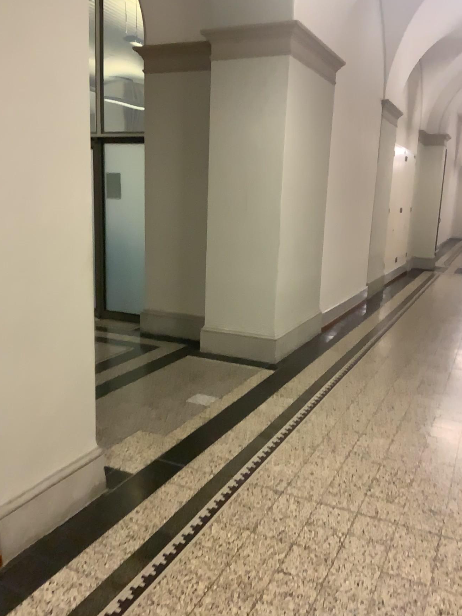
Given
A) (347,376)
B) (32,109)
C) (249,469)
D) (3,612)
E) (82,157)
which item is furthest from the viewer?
(347,376)

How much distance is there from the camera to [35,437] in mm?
2558

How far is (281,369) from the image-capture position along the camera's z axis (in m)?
4.93

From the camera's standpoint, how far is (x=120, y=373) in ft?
15.8

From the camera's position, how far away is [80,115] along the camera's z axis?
2.57 metres

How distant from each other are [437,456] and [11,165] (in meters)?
2.90

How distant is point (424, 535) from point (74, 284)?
2046 millimetres

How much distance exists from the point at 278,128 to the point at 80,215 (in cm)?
279

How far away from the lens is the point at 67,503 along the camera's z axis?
2748 mm

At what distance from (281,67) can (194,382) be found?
2.85 meters

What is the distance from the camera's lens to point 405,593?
2.29m

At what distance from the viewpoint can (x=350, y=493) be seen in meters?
3.03

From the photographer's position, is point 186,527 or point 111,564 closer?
point 111,564

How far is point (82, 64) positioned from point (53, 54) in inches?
7.4

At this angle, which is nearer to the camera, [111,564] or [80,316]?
[111,564]

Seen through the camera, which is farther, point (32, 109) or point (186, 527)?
point (186, 527)

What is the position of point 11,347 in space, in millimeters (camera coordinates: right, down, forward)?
(-913, 165, 2353)

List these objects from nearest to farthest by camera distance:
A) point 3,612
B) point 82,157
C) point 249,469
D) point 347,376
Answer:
point 3,612 → point 82,157 → point 249,469 → point 347,376

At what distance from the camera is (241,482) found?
3.10 metres

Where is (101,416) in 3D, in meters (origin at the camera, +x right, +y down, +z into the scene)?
(-0.90, 0.75, 3.91)

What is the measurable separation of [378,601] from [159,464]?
1.46 metres

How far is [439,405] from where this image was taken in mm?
4314

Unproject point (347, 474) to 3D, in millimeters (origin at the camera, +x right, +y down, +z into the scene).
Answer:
(664, 951, 3227)
